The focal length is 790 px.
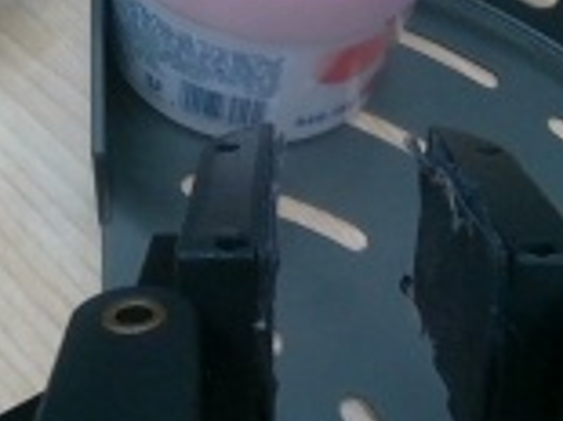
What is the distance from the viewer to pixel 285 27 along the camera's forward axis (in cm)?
18.9

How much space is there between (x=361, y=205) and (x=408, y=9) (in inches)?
2.36

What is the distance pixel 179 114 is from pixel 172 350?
171 millimetres

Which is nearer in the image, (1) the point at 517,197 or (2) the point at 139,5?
(1) the point at 517,197

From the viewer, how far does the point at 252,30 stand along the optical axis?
190 millimetres

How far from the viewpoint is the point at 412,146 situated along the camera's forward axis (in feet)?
0.817

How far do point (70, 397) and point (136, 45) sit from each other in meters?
0.170

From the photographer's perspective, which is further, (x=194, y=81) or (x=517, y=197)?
(x=194, y=81)

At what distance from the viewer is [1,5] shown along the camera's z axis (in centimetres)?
25.3

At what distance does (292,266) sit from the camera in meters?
0.223

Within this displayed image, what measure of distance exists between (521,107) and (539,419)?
19.8 centimetres

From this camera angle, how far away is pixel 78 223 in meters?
0.221

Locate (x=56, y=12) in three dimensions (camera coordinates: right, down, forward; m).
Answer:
(-0.074, -0.065, 0.254)

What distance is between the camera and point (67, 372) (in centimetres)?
6.4

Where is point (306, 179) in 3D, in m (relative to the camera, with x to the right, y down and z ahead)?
(0.007, -0.010, 0.237)

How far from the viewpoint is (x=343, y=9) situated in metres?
0.188

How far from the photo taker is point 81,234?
21.9 cm

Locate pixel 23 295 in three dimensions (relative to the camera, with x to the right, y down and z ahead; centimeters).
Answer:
(-6.8, 2.2, 20.9)

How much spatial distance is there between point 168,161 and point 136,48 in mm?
34

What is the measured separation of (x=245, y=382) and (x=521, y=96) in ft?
0.697
